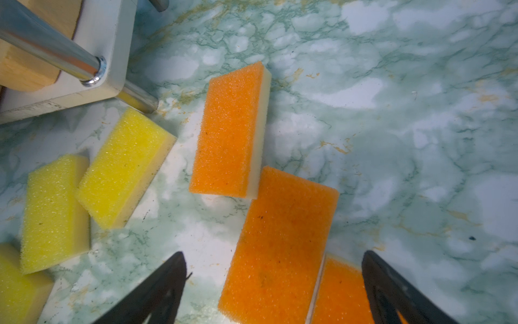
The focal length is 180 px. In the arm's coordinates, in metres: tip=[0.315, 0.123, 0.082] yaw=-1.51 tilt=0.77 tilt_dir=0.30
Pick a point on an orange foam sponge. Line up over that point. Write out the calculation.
Orange foam sponge: at (267, 294)
Where the gripper would land: (285, 243)
Gap right in the picture ≈ -0.016 m
Gap up in the picture ≈ -0.034 m
Picture right, in the arm's axes = (cos(yaw), sin(yaw)) = (cos(-1.51), sin(-1.51)) = (0.061, -0.998)
Picture up, in the arm's axes = (-sin(yaw), cos(yaw)) = (0.998, 0.061)
Move = gap right × picture right + gap up × picture up = -0.016 × (0.061, -0.998) + (-0.034) × (0.998, 0.061) = (-0.035, 0.014) m
New position = tip + move = (0.315, 0.123) + (-0.035, 0.014) = (0.280, 0.137) m
Distance to move = √((-0.035)² + 0.014²) = 0.038 m
Already lined up (within 0.02 m)? 0.038 ≥ 0.02, so no
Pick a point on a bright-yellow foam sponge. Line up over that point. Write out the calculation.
Bright-yellow foam sponge: at (119, 174)
Where the gripper would land: (285, 243)
Gap right in the picture ≈ -0.183 m
Gap up in the picture ≈ 0.060 m
Picture right, in the arm's axes = (cos(yaw), sin(yaw)) = (cos(-1.51), sin(-1.51)) = (0.061, -0.998)
Picture up, in the arm's axes = (-sin(yaw), cos(yaw)) = (0.998, 0.061)
Move = gap right × picture right + gap up × picture up = -0.183 × (0.061, -0.998) + 0.060 × (0.998, 0.061) = (0.049, 0.186) m
New position = tip + move = (0.315, 0.123) + (0.049, 0.186) = (0.364, 0.309) m
Distance to move = √(0.049² + 0.186²) = 0.192 m
Already lined up (within 0.02 m)? 0.192 ≥ 0.02, so no
